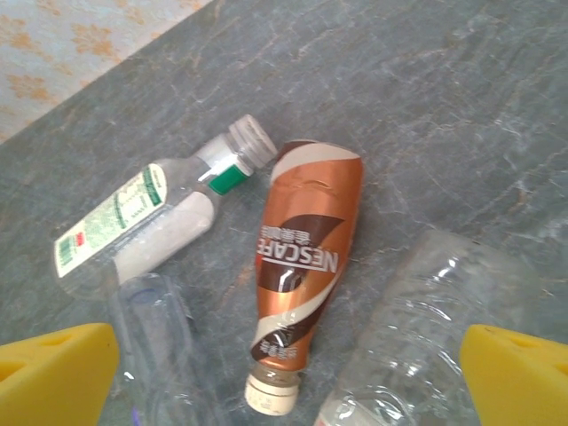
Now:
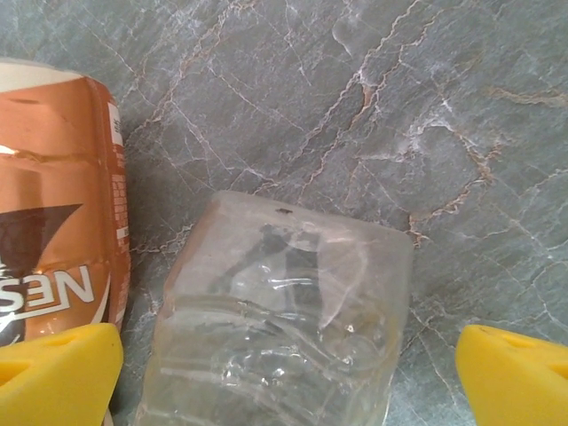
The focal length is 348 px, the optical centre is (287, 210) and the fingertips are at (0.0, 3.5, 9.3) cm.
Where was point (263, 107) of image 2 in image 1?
[447, 190]
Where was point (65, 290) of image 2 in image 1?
[327, 261]
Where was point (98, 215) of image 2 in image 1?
[348, 228]
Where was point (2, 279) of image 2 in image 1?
[306, 246]
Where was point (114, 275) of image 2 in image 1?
[343, 264]
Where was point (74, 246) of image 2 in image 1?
[336, 241]
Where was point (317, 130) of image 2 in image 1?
[482, 211]
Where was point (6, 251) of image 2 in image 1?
[314, 233]
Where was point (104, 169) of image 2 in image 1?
[355, 205]
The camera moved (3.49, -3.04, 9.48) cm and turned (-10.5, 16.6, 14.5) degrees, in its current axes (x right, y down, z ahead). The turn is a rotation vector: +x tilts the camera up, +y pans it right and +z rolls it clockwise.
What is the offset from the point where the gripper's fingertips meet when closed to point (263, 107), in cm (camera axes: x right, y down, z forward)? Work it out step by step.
Match in image 1: (447, 190)
Lens distortion: small
Without the rotation = (447, 190) rotated by (10.5, -16.6, -14.5) degrees = (323, 103)
Disparity in x = 323 - 263 = 60 px
Pixels from centre = 323 - 287 = 36 px
Depth = (focal length · move right - pixels from centre · move ahead) / disparity = (348 · 3.49 - 36 · 9.48) / 60 = (1214.52 - 341.28) / 60 = 873.24 / 60 = 14.6 cm
Right of the camera = (x - centre x) · depth / focal length = (263 - 287) · 14.6 / 348 = -1.0 cm
Down from the camera = (y - centre y) · depth / focal length = (107 - 210) · 14.6 / 348 = -4.3 cm
From the fingertips = (right, down, depth) - fingertips = (-1.0, -4.3, 14.6) - (0.0, 3.5, 9.3) = (-1.0, -7.8, 5.3) cm
If I closed now, would that point be between the fingertips? no
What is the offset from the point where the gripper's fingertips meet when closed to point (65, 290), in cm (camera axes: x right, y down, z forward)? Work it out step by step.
Match in image 1: (327, 261)
Lens distortion: small
Without the rotation = (327, 261) rotated by (10.5, -16.6, -14.5) degrees = (230, 198)
Disparity in x = 230 - 65 = 165 px
Pixels from centre = 230 - 287 = -57 px
Depth = (focal length · move right - pixels from centre · move ahead) / disparity = (348 · 3.49 - (-57) · 9.48) / 165 = (1214.52 - (-540.36)) / 165 = 1754.88 / 165 = 10.6 cm
Right of the camera ≈ -6.9 cm
Down from the camera ≈ 2.5 cm
From the fingertips = (right, down, depth) - fingertips = (-6.9, 2.5, 10.6) - (0.0, 3.5, 9.3) = (-6.9, -1.0, 1.3) cm
If I closed now, would that point be between the fingertips? no
